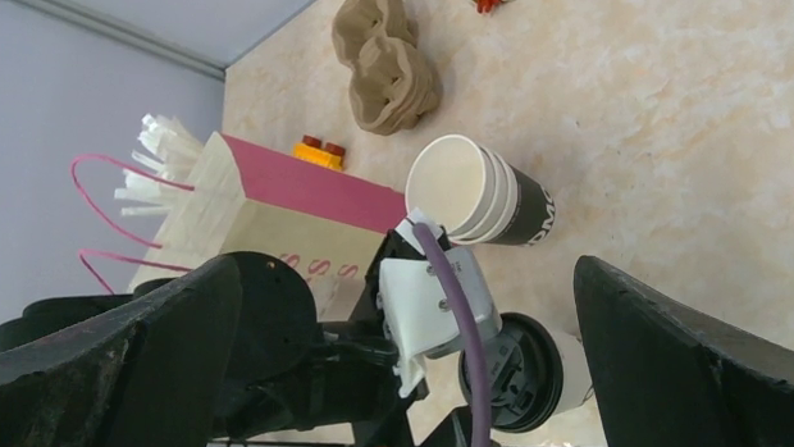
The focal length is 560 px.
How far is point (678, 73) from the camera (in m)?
0.503
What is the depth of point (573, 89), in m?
0.574
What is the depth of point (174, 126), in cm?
71.8
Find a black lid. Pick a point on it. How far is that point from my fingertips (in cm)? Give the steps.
Where the fingertips would meet: pixel (406, 267), depth ≈ 14.9 cm
Black lid: pixel (521, 350), depth ≈ 41.4 cm
Ahead = object depth − fingertip depth = 41.4 − 14.9 = 26.5 cm
Right of the fingertips ≈ 7.9 cm
Down from the fingertips ≈ 9.9 cm
Total distance = √(ahead² + right² + down²) = √(26.5² + 7.9² + 9.9²) = 29.4 cm
